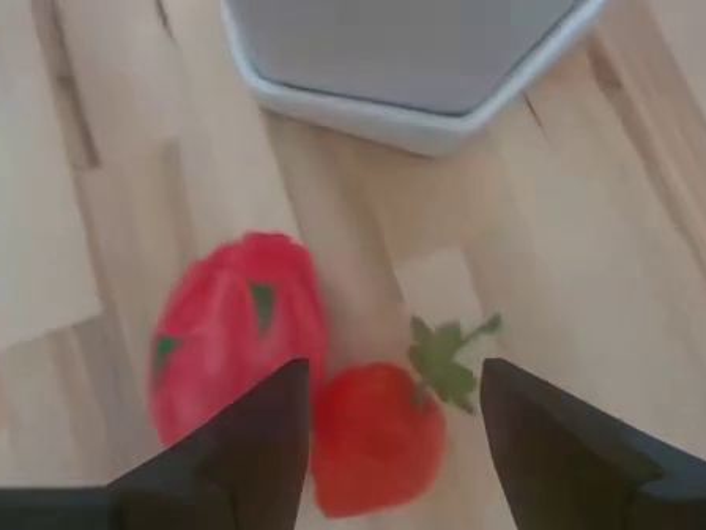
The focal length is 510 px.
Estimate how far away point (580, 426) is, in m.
0.07
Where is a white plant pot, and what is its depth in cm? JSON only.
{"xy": [396, 71], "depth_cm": 13.5}
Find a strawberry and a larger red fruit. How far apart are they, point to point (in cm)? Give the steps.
Strawberry: at (379, 415), depth ≈ 13.0 cm
Larger red fruit: at (241, 322), depth ≈ 12.4 cm
Difference across the image ≈ 4.1 cm
Depth difference = 13.0 - 12.4 = 0.6 cm
Distance = sqrt(difference across the image^2 + depth difference^2) = sqrt(4.1^2 + 0.6^2) = 4.1 cm
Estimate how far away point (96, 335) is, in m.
0.17
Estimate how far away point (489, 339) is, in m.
0.16
